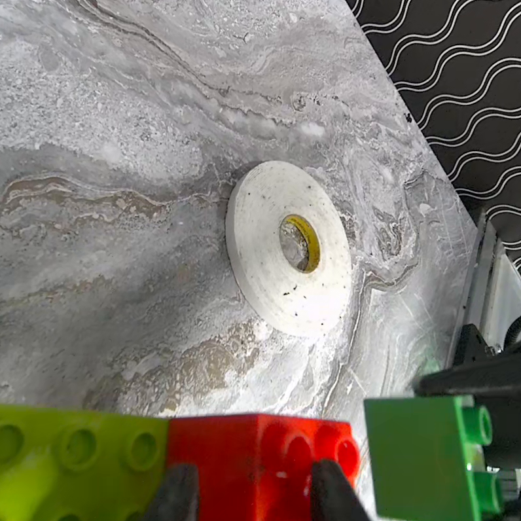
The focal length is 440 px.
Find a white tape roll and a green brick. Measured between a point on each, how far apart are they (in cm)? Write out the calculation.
White tape roll: pixel (295, 292), depth ≈ 29.9 cm
Green brick: pixel (55, 480), depth ≈ 9.8 cm
Difference in the image plane ≈ 7.3 cm
Depth difference = 29.9 - 9.8 = 20.1 cm
Straight-line distance = sqrt(difference in the image plane^2 + depth difference^2) = sqrt(7.3^2 + 20.1^2) = 21.4 cm
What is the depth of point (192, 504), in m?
0.08
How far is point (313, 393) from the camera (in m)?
0.30
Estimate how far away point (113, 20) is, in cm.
27.5
